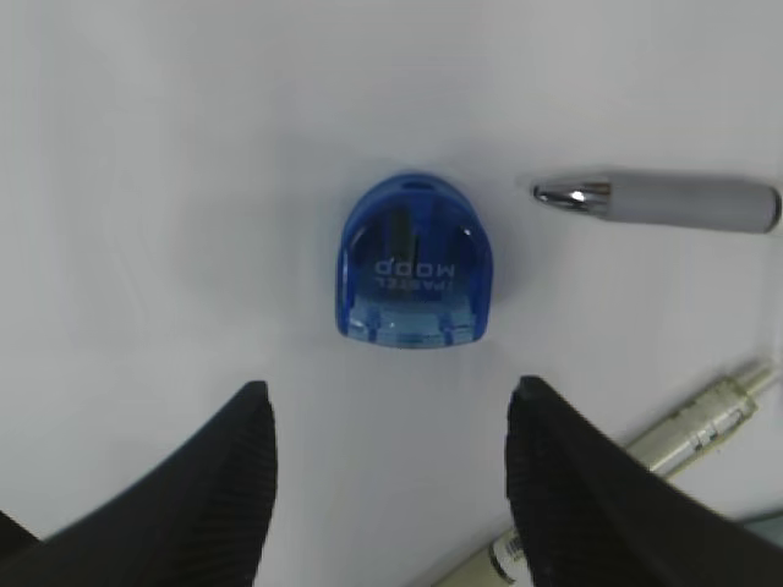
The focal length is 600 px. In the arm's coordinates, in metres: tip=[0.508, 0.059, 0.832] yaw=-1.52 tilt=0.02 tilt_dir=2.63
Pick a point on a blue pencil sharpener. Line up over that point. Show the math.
Blue pencil sharpener: pixel (416, 270)
Going straight down, the gripper lands at: (387, 340)
Error right in the picture ~ 0.007 m
Error up in the picture ~ 0.018 m
Picture right, in the arm's axes = (cos(yaw), sin(yaw)) = (cos(-1.52), sin(-1.52)) = (0.051, -0.999)
Picture up, in the arm's axes = (-sin(yaw), cos(yaw)) = (0.999, 0.051)
Move = error right * picture right + error up * picture up = 0.007 * (0.051, -0.999) + 0.018 * (0.999, 0.051) = (0.018, -0.006) m
Goal = tip + move = (0.508, 0.059) + (0.018, -0.006) = (0.526, 0.053) m
Distance to move = sqrt(0.018**2 + (-0.006)**2) = 0.019 m
Lined up before moving (within 0.02 m)? 0.019 < 0.02, so yes
